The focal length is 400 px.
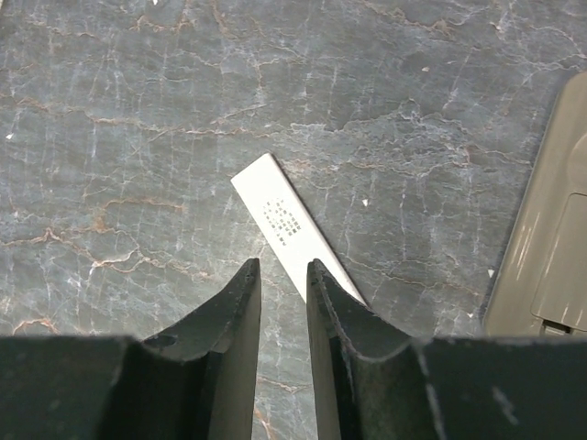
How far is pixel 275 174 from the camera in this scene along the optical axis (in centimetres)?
22.6

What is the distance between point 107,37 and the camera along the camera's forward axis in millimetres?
265

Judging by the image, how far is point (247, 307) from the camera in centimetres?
9.7

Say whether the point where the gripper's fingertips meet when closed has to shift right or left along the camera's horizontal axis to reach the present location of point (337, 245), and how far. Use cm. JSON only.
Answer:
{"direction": "right", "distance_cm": 2.8}

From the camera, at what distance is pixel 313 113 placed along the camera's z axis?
8.82 inches

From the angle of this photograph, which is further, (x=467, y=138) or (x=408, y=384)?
(x=467, y=138)

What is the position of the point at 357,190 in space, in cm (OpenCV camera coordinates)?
(3.5, -1.6, 21.8)

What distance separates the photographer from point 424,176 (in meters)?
0.208

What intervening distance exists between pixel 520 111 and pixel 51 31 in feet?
1.007

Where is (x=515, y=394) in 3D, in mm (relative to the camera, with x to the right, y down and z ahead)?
(18, 14, 32)

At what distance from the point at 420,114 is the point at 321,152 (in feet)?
0.183

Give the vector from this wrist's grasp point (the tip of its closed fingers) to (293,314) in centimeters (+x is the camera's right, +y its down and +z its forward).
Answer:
(0.3, 3.8, 8.0)

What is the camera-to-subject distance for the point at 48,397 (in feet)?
0.101

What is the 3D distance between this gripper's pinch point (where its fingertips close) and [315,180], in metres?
0.086

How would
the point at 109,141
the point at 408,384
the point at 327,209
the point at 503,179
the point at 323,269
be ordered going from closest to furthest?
the point at 408,384 → the point at 323,269 → the point at 503,179 → the point at 327,209 → the point at 109,141

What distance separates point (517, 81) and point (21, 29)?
1.088ft

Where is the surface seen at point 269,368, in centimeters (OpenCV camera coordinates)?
(-1.5, 8.9, 23.5)

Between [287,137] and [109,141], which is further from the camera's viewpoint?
[109,141]

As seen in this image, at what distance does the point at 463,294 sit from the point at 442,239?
3.0 centimetres

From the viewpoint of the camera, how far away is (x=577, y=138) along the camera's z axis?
17.0cm

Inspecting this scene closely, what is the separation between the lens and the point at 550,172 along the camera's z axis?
17.5cm

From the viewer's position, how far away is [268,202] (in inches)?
8.95

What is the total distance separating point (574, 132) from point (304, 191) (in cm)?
12.9

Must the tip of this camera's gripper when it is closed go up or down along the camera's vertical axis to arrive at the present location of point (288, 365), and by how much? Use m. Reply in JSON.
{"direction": "down", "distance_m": 0.068}

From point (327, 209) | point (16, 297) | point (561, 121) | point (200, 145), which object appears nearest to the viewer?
point (561, 121)

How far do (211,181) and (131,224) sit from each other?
0.065 metres
